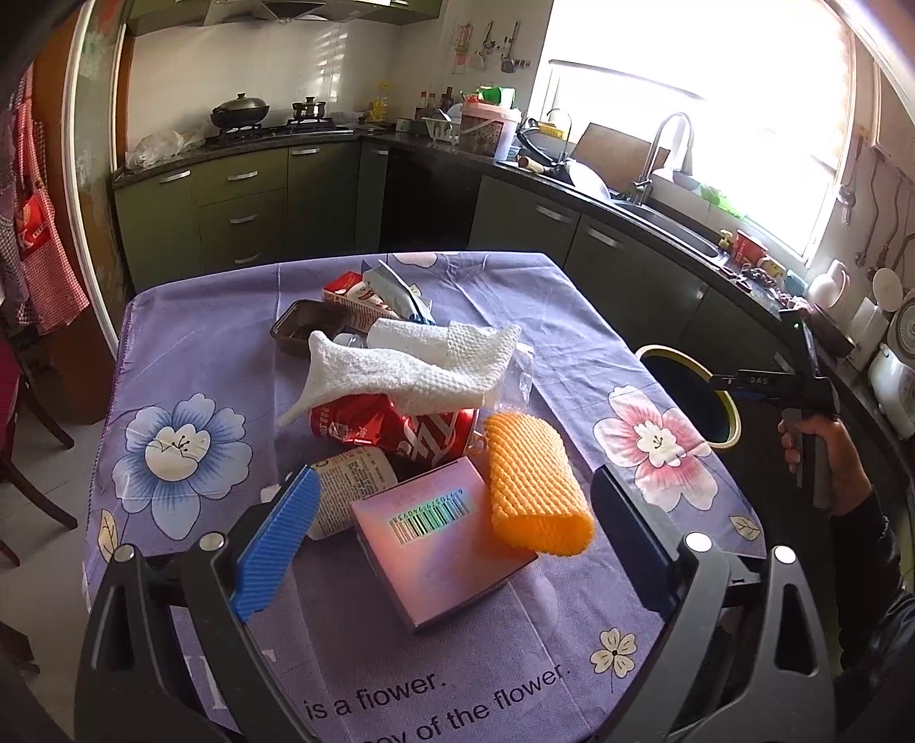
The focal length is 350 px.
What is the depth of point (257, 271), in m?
0.389
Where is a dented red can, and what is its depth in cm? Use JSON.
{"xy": [357, 419], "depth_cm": 21.9}
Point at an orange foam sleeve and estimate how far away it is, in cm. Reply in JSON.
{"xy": [541, 512], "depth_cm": 15.5}
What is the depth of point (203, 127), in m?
1.133
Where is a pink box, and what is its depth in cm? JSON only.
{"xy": [427, 538], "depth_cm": 16.8}
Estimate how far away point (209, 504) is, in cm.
19.7
